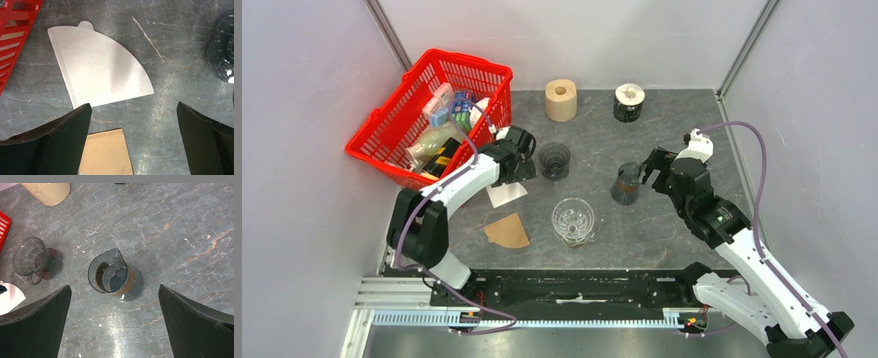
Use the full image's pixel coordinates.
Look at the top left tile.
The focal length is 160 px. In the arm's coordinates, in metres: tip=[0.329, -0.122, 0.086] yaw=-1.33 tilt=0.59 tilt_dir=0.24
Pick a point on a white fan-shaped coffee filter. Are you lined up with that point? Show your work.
White fan-shaped coffee filter: pixel (99, 69)
Where the gripper would land: (134, 85)
Error right in the picture ≈ -0.047 m
Error up in the picture ≈ 0.023 m
Picture right, in the arm's axes = (cos(yaw), sin(yaw)) = (cos(-1.33), sin(-1.33)) = (0.238, -0.971)
Picture up, in the arm's axes = (-sin(yaw), cos(yaw)) = (0.971, 0.238)
Move = error right · picture right + error up · picture up = -0.047 · (0.238, -0.971) + 0.023 · (0.971, 0.238) = (0.011, 0.051) m
Target = tip + move = (0.329, -0.122) + (0.011, 0.051) = (0.340, -0.071) m
Length of the move = √(0.011² + 0.051²) = 0.052 m
Lined up (within 0.02 m)? 0.052 ≥ 0.02, so no
